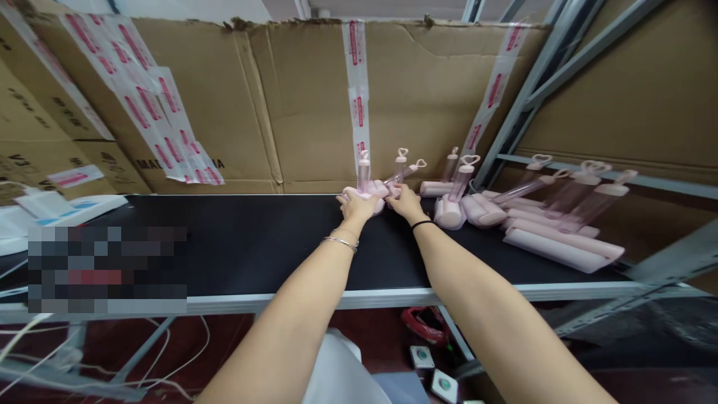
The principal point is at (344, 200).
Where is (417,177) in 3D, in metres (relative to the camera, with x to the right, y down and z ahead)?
(0.234, -0.098, 0.565)

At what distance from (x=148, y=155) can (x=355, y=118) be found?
0.563 metres

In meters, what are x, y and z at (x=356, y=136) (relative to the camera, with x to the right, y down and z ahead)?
(0.035, -0.226, 0.476)

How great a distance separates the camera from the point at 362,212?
337mm

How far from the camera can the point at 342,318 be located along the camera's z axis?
35.91 inches

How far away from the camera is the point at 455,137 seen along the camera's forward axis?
19.14 inches

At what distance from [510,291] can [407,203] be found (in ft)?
0.730

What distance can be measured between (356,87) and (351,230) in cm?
42.3

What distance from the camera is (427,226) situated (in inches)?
12.16

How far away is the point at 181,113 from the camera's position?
1.387ft

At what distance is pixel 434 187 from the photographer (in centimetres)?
52.6

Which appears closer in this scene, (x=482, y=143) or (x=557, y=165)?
(x=557, y=165)

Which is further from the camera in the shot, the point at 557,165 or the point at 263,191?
the point at 263,191

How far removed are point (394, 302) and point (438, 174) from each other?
0.472 m

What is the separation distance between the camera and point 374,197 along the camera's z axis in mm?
388

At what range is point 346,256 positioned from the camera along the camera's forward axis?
24.6cm

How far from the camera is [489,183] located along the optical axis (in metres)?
0.567

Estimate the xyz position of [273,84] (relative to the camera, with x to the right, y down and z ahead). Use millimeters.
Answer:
(-159, -346, 401)

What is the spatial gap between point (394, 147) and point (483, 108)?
24.0 centimetres

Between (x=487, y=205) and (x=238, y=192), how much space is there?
667 millimetres
